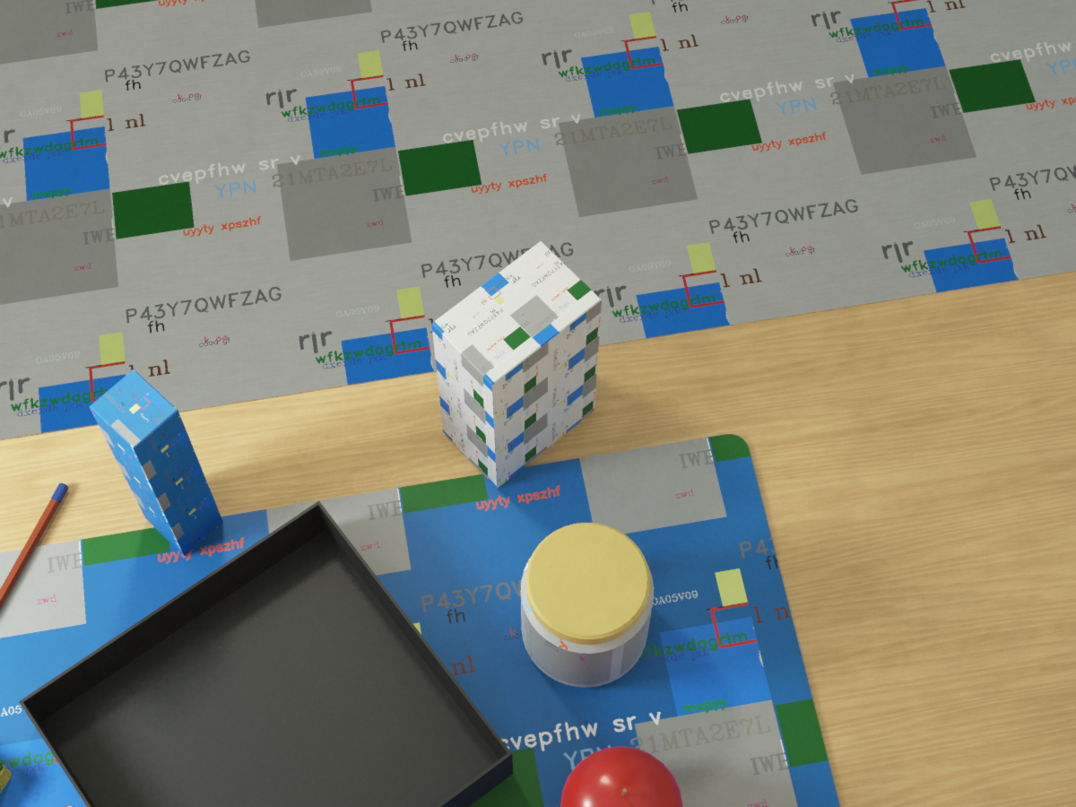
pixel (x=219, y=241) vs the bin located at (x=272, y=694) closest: The bin located at (x=272, y=694)
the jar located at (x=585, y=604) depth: 3.8 ft
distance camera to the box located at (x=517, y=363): 3.8 ft
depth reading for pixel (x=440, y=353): 4.0 ft
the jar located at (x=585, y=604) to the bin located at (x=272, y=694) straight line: 0.8 ft
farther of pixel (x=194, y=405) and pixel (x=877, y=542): Pixel (x=194, y=405)
